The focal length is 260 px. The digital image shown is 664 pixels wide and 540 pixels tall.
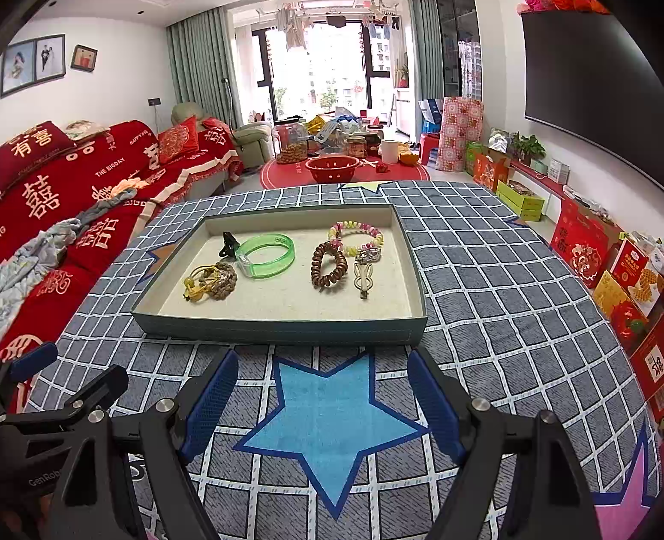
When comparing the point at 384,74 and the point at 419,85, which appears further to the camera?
the point at 384,74

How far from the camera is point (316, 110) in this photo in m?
4.08

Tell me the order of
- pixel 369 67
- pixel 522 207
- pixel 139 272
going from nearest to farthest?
pixel 139 272 → pixel 522 207 → pixel 369 67

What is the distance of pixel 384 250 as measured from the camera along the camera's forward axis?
1.074ft

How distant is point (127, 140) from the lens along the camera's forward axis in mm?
1433

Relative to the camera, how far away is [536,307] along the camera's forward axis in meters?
0.23

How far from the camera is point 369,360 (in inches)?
8.07

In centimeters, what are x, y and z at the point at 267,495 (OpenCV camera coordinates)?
(-4.1, 14.7, 12.1)

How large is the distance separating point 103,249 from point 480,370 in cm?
115.5

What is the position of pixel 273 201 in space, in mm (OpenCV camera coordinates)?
(-112, -133, 488)

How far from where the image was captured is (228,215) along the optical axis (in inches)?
14.90

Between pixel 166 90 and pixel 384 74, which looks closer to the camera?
pixel 166 90

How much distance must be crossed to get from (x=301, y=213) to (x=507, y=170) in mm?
2225

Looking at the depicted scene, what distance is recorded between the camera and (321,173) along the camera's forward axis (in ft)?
2.64

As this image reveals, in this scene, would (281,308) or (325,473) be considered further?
(281,308)

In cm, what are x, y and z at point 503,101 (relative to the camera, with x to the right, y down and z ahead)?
(174.0, -171.0, 182.5)

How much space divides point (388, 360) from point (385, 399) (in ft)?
0.11

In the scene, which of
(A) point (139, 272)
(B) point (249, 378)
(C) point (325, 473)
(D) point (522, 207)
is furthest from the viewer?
(D) point (522, 207)

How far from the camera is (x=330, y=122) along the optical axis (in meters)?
1.29

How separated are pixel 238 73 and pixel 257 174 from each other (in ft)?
5.49

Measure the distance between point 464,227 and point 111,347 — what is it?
0.52 meters

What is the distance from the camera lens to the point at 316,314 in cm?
24.8

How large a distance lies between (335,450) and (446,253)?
0.26m
